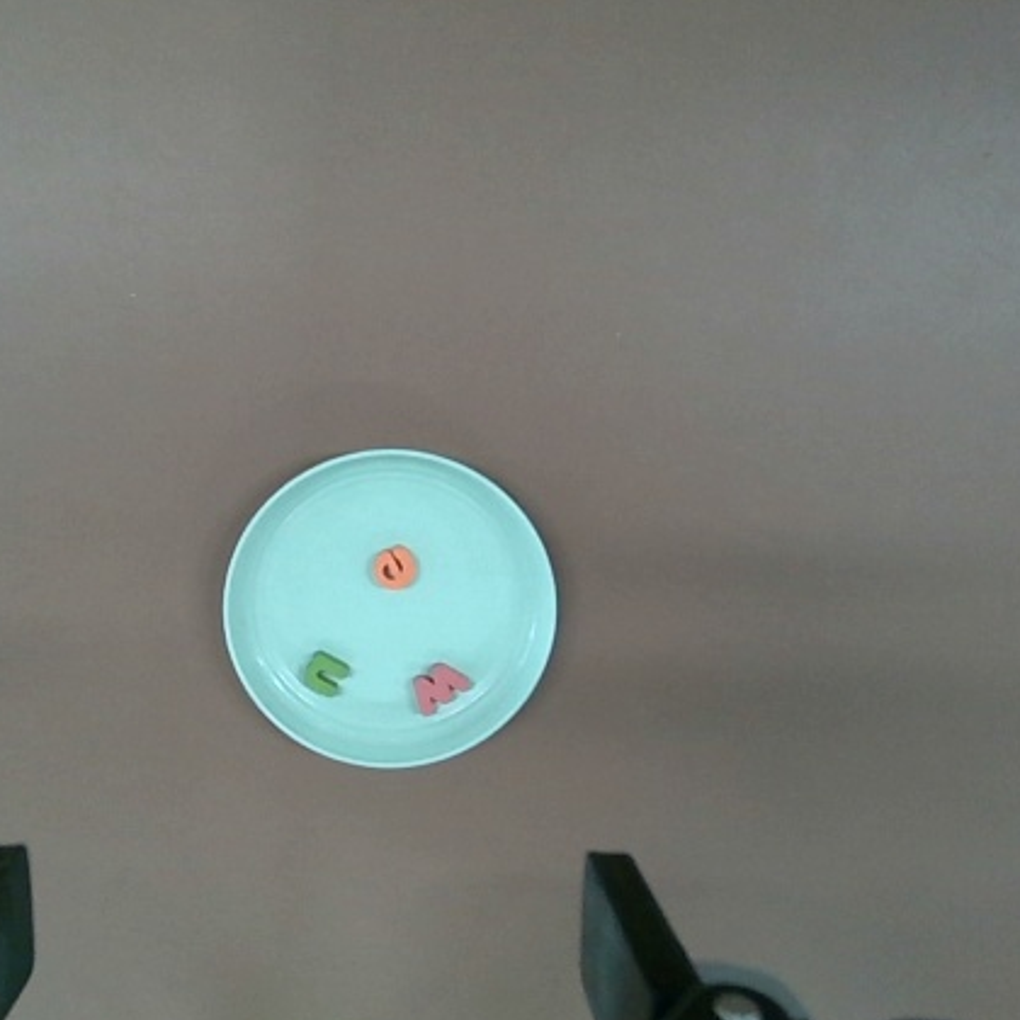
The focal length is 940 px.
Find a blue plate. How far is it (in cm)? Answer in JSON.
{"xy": [304, 588], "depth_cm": 57.9}
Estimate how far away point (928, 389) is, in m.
0.55
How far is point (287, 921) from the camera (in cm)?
63.7
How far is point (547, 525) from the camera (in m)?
0.57
